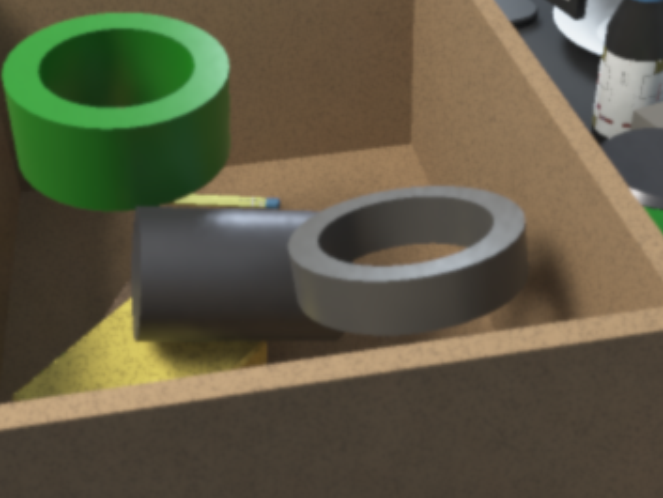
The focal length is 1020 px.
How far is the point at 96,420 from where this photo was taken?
0.317 m

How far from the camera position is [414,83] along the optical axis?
710mm

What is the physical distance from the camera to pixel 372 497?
36.3cm

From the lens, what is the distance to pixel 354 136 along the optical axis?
732 millimetres

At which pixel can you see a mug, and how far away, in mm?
[216,277], 469 mm

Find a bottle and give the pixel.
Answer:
(635, 51)

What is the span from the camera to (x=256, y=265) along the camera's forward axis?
47.4 cm

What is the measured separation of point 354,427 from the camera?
1.114ft

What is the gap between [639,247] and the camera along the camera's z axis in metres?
0.374

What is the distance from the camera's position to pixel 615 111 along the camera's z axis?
0.707 m
